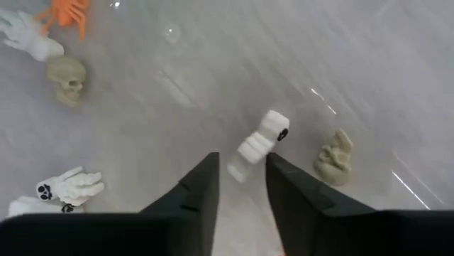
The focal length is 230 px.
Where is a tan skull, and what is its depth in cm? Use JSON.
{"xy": [335, 158], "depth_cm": 10.0}
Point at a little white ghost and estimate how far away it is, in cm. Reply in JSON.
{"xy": [259, 144], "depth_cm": 10.1}
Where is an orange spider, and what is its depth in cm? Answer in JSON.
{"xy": [69, 11], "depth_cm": 11.5}
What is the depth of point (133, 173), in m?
0.126
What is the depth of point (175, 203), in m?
0.062
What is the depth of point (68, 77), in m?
0.114
